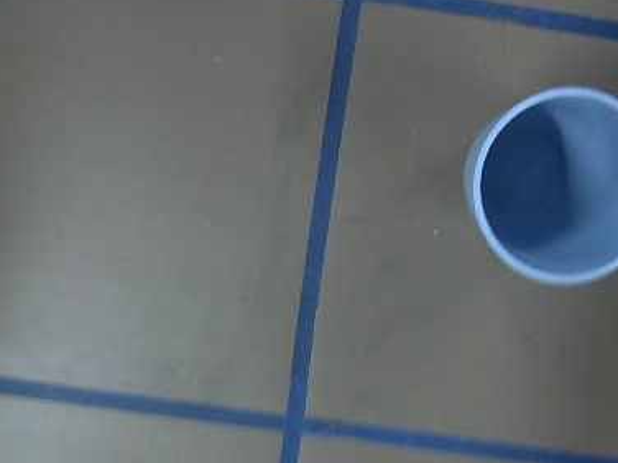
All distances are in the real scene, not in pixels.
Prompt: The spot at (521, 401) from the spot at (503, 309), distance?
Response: 2.1 in

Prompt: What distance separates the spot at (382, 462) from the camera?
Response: 16.3 in

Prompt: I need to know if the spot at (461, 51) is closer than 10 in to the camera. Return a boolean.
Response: False

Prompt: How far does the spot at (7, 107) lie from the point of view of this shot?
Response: 16.1 in

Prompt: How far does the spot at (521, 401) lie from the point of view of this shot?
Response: 15.9 in

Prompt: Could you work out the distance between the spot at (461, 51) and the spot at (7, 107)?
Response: 9.2 in

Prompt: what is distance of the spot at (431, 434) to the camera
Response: 16.2 in

